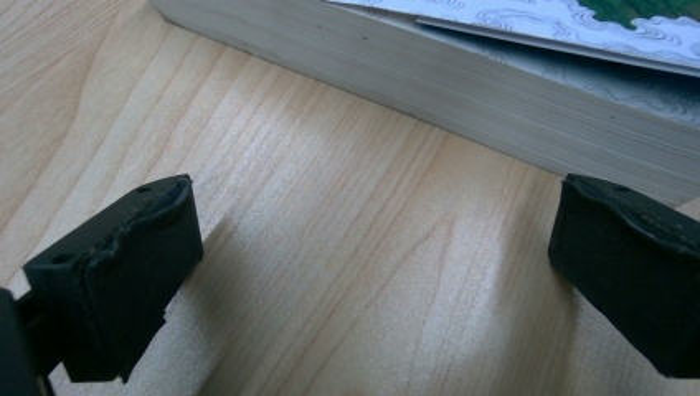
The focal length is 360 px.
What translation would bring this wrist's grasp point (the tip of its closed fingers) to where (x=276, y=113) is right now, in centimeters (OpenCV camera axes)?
(-3.3, -2.9, 0.3)

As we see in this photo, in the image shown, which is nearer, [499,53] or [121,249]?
[121,249]

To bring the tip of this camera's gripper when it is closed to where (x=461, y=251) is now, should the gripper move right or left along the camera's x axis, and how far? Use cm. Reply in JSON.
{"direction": "right", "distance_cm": 2.1}

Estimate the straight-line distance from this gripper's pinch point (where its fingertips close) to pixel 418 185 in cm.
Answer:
1.3

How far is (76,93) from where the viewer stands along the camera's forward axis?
0.380 feet

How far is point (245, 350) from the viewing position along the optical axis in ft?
0.291

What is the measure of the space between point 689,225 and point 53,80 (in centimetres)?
17.3

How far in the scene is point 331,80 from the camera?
0.387 ft

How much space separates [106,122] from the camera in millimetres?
112

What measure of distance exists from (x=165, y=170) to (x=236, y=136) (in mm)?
23

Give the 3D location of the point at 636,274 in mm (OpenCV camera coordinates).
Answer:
(52, 14, 65)

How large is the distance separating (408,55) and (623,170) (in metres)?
0.067

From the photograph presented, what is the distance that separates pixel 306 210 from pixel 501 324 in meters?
0.060

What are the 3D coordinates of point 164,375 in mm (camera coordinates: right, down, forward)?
(-45, 43, 87)

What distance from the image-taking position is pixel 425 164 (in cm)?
10.9

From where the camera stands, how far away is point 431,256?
0.098 meters

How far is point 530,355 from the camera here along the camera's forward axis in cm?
8.7

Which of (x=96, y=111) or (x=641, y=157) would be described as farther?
(x=96, y=111)

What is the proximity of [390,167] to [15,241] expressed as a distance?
10.7 centimetres

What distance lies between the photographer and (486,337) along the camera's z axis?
90mm

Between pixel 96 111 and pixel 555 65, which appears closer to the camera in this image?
pixel 555 65

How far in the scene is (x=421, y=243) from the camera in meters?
0.100

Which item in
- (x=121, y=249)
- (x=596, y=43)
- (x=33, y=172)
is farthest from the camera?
(x=33, y=172)

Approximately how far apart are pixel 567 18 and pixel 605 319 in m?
0.075

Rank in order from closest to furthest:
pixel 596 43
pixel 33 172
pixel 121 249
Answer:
1. pixel 121 249
2. pixel 596 43
3. pixel 33 172

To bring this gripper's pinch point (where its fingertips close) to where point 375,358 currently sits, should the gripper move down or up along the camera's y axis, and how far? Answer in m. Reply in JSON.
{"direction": "down", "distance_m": 0.038}

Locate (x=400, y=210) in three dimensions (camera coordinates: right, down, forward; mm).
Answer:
(14, 3, 103)
